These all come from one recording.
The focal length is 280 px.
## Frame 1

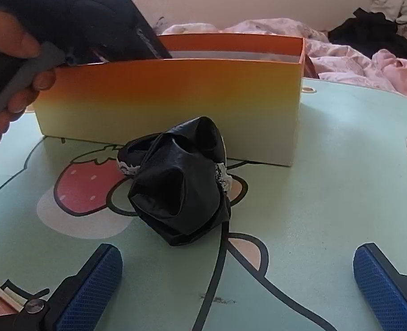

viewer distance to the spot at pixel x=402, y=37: 811 mm
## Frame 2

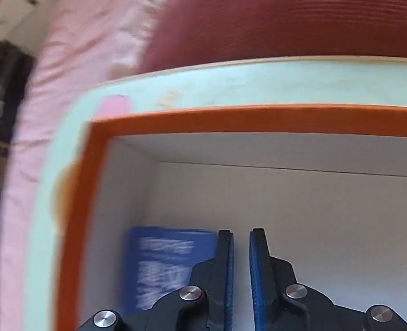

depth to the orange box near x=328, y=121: 87 mm
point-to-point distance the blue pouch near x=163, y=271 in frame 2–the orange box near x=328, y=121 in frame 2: 115 mm
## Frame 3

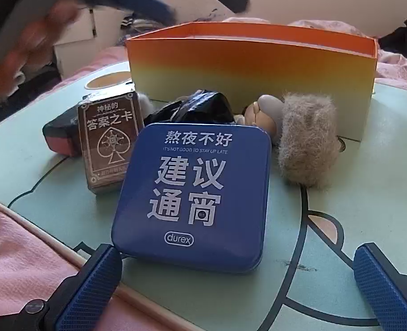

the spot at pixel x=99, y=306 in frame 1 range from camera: 90 mm
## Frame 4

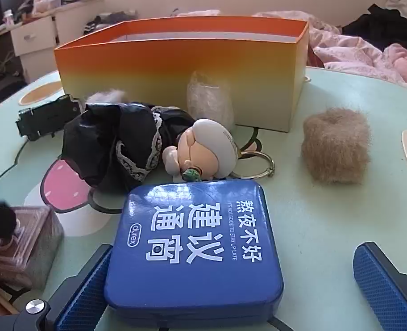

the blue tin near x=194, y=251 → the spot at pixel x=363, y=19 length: 1235 mm
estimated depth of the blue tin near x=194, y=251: 95 mm
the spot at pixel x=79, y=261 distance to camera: 123 mm
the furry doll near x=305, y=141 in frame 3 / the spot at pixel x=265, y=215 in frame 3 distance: 60 mm
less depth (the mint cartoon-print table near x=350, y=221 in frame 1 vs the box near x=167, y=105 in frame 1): The mint cartoon-print table
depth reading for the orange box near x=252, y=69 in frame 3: 210 mm
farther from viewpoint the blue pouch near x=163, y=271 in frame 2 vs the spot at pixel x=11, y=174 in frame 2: The spot at pixel x=11, y=174 in frame 2
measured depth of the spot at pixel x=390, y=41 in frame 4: 801 mm
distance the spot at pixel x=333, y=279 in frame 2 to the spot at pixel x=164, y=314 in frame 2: 94 mm
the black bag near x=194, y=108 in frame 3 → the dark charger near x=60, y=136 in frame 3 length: 115 mm
